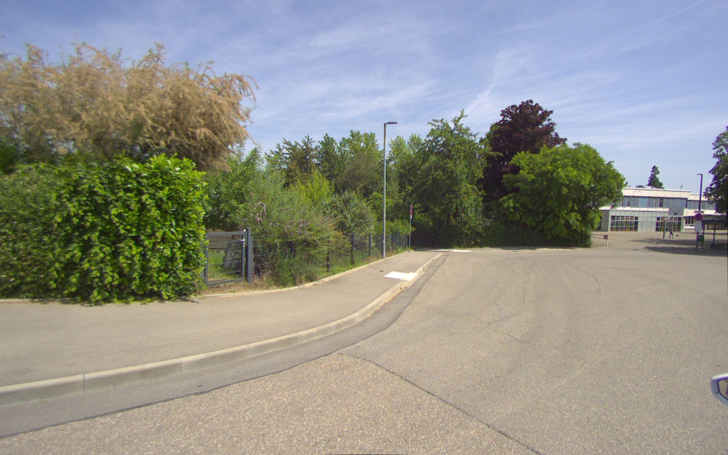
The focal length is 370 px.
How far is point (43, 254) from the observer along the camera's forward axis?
18.1 ft

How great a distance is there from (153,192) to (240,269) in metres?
2.46

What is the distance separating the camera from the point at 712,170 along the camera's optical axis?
30.2 m

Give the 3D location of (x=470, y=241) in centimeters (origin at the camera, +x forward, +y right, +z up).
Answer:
(3413, 948, -100)

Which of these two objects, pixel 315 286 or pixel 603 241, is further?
pixel 603 241

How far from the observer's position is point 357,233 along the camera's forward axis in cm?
1635

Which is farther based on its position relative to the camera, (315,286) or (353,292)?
(315,286)

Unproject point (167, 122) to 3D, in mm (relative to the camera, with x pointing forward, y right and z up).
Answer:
(6384, -3401, 1766)

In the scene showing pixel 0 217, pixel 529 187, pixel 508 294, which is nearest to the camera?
pixel 0 217

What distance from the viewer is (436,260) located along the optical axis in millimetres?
17877

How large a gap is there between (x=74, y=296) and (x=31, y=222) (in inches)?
46.6

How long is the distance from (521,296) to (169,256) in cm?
726

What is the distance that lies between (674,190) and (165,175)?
96.6 meters

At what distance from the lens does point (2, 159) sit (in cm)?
675

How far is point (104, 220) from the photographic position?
19.0 feet

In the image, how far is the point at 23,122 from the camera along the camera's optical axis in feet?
20.9

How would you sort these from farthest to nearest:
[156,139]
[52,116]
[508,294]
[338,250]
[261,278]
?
[338,250]
[508,294]
[261,278]
[156,139]
[52,116]

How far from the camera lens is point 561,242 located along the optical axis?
114 feet

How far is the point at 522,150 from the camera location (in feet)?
111

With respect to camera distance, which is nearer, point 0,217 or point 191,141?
point 0,217

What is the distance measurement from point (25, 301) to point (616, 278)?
14.2m

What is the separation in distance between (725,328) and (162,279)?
9020 millimetres

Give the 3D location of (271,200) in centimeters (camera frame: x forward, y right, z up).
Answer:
(902, -231, 70)
